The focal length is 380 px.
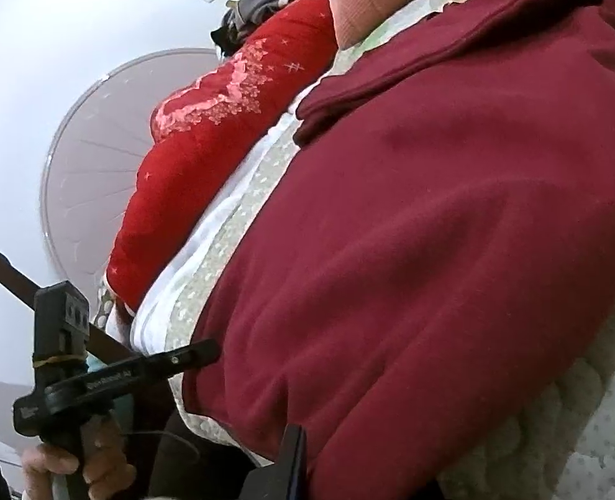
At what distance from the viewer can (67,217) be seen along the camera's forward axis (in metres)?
1.406

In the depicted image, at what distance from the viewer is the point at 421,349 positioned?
0.327 feet

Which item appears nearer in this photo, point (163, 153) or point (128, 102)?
point (163, 153)

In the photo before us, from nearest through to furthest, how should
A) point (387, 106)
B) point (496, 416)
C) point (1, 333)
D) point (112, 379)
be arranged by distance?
point (496, 416) < point (112, 379) < point (387, 106) < point (1, 333)

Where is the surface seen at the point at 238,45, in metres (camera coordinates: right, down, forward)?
(-0.255, -0.767, 1.261)

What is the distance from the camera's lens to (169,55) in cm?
169.7

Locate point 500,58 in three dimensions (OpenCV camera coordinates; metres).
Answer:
(0.121, -0.136, 0.210)

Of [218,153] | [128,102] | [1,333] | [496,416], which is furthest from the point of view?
[128,102]

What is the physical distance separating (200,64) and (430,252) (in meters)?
1.976

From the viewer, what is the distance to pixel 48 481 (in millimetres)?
212

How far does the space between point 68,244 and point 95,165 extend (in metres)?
0.359

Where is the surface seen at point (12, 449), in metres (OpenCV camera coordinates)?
(-1.314, 0.751, 1.128)

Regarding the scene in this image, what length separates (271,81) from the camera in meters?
0.740

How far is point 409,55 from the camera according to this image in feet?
1.030

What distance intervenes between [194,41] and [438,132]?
203.6 centimetres

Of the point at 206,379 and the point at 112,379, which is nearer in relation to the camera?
the point at 112,379

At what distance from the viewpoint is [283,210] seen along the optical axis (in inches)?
13.61

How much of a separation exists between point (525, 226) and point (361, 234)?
11.2 centimetres

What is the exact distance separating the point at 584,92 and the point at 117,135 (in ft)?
5.812

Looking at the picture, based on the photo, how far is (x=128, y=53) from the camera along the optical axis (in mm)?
1619

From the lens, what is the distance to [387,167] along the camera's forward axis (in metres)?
0.239

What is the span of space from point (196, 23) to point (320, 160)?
2.022 meters
